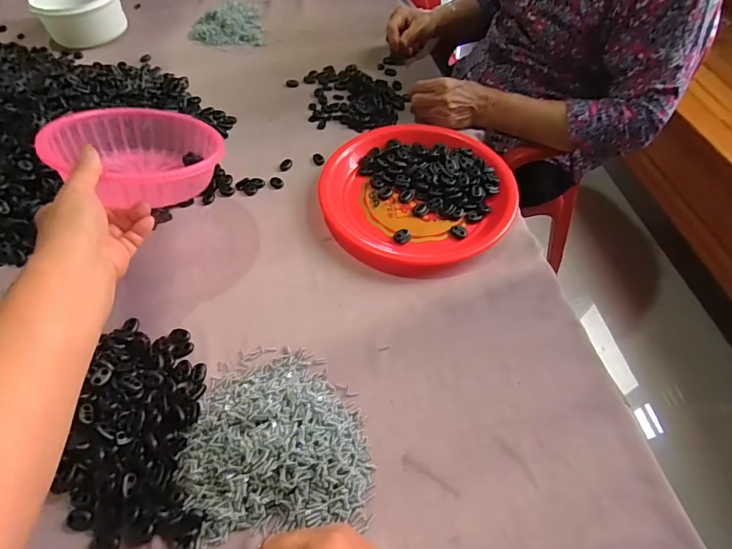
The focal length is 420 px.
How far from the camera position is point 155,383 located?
0.409 m

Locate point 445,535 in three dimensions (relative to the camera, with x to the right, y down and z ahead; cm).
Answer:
(6.8, 22.3, 36.1)

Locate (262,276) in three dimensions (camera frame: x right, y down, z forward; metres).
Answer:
(-0.126, 0.003, 0.513)

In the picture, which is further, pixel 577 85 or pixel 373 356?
pixel 577 85

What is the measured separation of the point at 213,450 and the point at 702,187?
1265 millimetres

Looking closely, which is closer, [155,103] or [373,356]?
[373,356]

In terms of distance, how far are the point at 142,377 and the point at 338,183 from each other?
0.337 metres

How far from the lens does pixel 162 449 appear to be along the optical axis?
378 mm

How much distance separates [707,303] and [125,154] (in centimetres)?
134.7

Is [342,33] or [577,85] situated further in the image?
[342,33]

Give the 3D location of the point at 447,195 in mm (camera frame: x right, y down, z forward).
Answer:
(109, -106, 568)

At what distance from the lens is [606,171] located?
1438 mm

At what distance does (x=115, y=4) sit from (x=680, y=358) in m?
1.603

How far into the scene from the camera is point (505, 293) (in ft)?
1.619

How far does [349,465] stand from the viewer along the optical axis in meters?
0.373

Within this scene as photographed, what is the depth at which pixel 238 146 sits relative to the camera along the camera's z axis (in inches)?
25.62

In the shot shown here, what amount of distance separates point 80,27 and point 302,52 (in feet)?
1.472

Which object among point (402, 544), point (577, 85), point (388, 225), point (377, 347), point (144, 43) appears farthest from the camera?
point (144, 43)

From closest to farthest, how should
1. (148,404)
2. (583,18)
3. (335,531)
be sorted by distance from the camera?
(335,531) < (148,404) < (583,18)

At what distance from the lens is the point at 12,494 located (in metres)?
0.214

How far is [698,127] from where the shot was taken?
1108 millimetres

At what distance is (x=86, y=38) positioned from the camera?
0.850 metres

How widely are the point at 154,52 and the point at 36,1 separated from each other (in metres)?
0.224
